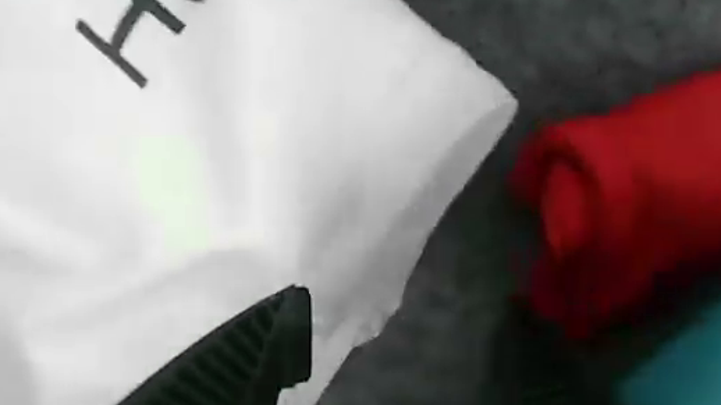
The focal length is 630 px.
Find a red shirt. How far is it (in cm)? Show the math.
Location: (647, 189)
Edge pixels: (632, 100), (694, 279)
Span in the image = √((694 - 632)² + (279 - 100)²) = 189 px
Real span ≈ 4.4 cm
Distance = focal length · real span / span in the image = 630 · 4.4 / 189 = 14.7 cm
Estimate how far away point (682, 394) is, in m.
0.117
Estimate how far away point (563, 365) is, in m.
0.104
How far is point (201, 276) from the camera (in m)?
0.156
